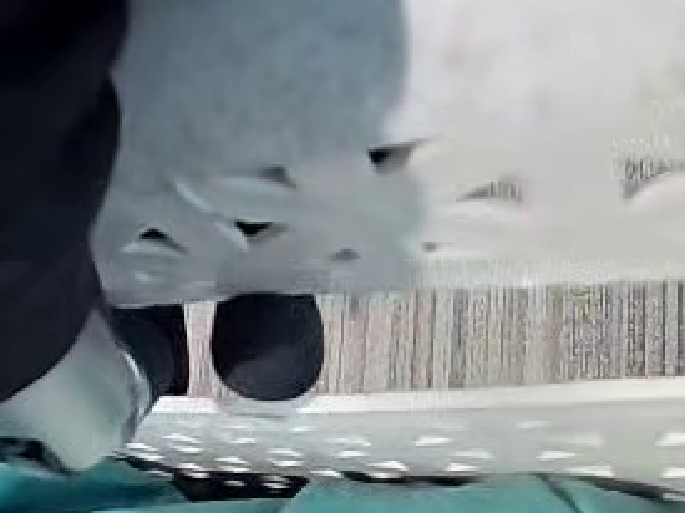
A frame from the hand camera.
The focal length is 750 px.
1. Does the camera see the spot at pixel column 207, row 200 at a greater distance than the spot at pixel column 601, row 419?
No.
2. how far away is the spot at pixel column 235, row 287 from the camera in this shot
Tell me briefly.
About 9.8 centimeters from the camera.
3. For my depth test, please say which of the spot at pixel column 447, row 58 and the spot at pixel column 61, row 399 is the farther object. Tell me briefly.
The spot at pixel column 61, row 399, by depth.
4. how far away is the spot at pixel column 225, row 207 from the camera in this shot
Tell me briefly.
Estimated at 7.8 centimeters.
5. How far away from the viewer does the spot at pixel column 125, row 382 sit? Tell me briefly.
It's roughly 9.7 centimeters from the lens.
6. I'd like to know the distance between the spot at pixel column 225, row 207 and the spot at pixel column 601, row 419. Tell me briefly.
It comes to 8.5 centimeters.
